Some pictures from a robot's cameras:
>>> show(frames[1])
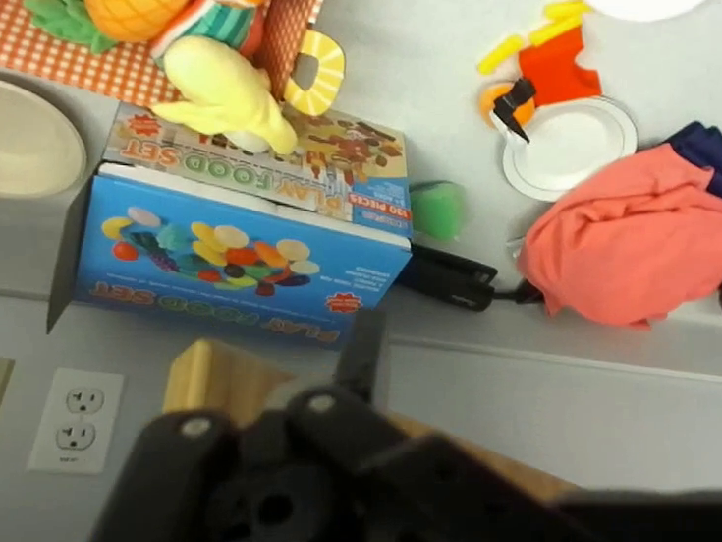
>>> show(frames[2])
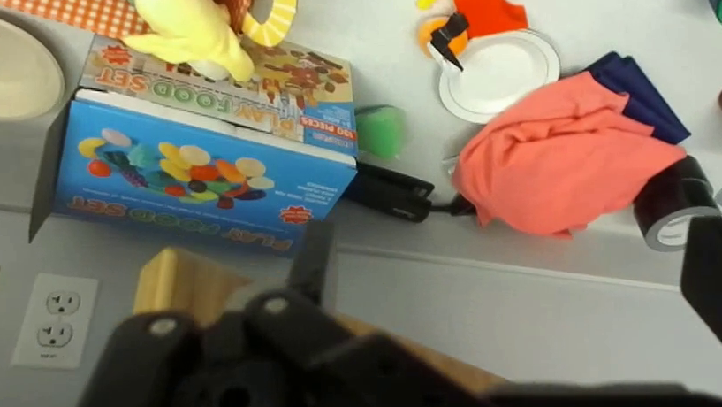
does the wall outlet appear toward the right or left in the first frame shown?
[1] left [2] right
1

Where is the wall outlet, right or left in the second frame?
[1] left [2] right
1

